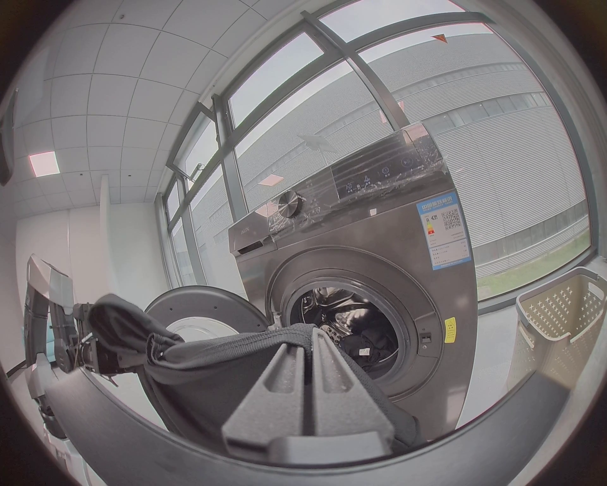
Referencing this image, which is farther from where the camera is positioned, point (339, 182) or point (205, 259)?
point (205, 259)

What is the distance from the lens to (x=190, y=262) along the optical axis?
2563 millimetres

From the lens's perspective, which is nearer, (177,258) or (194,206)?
(194,206)

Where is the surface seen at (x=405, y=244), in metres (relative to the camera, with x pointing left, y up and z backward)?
(-0.166, -0.002, -0.243)

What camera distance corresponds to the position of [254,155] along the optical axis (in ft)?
4.868

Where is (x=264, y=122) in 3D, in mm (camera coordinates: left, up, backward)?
(391, 1176, -1363)

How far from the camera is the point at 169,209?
10.051 feet

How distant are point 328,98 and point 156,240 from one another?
13.819ft

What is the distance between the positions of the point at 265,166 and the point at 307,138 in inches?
18.99

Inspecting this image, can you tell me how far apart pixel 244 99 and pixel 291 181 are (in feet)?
4.289

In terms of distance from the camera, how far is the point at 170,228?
9.881 feet

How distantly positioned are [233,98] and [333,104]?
56.88 inches

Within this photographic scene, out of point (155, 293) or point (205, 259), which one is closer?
point (205, 259)

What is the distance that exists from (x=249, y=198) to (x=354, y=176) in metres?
1.505

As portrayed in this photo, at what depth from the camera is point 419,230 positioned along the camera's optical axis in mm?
227

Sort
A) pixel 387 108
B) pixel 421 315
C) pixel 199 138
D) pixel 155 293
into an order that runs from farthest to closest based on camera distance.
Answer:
pixel 155 293 > pixel 199 138 > pixel 387 108 > pixel 421 315

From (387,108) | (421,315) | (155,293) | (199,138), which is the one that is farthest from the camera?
(155,293)

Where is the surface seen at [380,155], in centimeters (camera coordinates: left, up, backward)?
(-12.7, 14.5, -23.9)

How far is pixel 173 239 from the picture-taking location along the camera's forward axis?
3094 mm

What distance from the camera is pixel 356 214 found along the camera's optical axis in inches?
10.96

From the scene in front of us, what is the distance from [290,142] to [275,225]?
3.926ft

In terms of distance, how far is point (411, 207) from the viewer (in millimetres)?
228

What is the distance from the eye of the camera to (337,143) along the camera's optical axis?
1.064 meters
